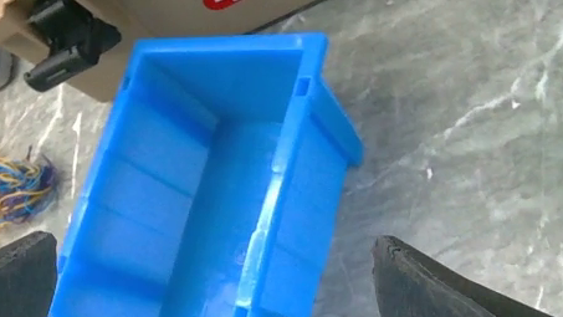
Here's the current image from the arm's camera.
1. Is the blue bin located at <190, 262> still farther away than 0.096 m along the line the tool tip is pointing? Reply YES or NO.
YES
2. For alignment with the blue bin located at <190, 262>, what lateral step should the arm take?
left: 0.029 m
